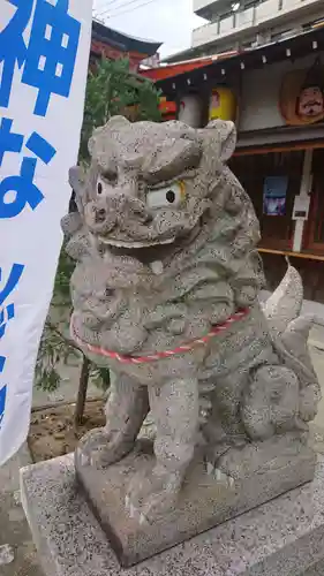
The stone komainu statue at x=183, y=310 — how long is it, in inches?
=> 25.8
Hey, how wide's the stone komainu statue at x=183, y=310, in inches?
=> 16.6
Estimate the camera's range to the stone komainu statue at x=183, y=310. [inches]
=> 42.7
